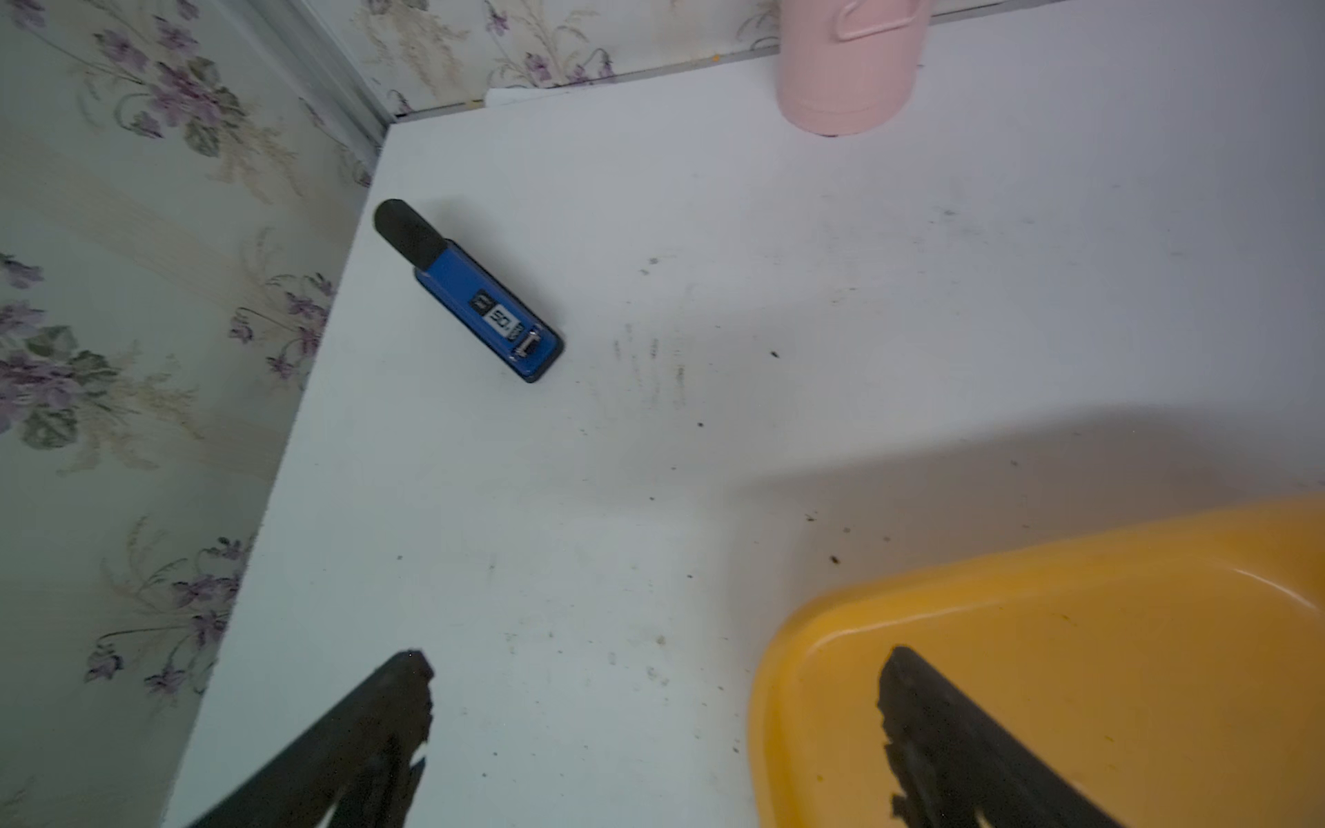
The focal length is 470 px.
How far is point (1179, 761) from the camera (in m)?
0.18
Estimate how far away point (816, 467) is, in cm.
25.2
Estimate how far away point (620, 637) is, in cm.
24.6
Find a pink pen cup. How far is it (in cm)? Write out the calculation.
Position in the image: (849, 58)
Edge pixels: (778, 67), (916, 67)
Span in the image = 916 − 778 = 138 px
Actual span ≈ 8.5 cm
Distance = focal length × actual span / span in the image = 470 × 8.5 / 138 = 28.9 cm
